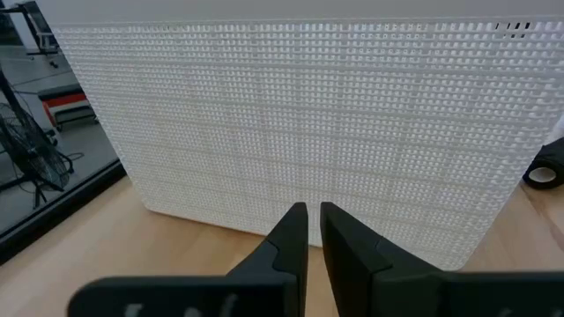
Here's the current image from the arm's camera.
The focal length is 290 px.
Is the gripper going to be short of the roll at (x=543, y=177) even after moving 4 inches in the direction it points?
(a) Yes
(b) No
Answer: a
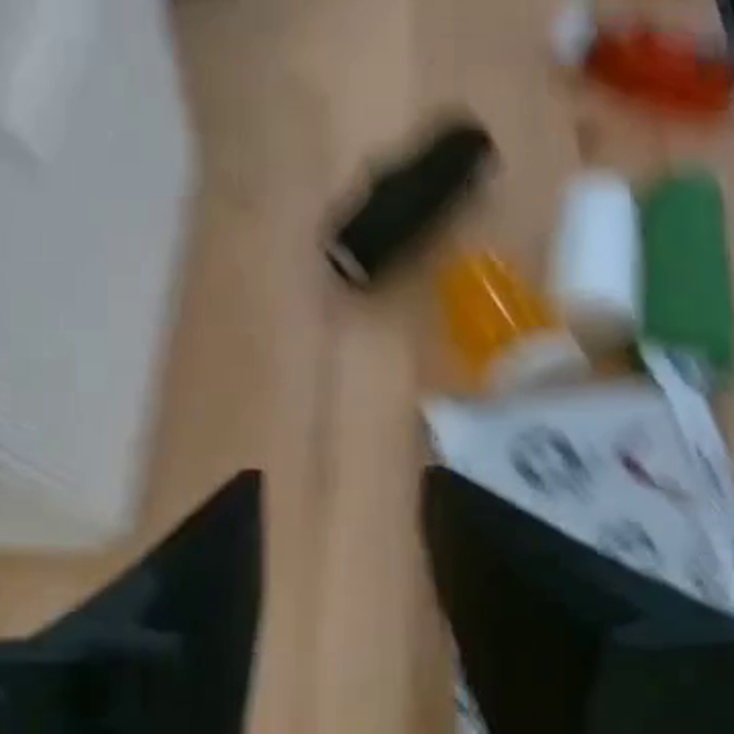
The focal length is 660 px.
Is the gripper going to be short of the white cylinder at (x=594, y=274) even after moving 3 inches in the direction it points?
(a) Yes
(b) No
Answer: a
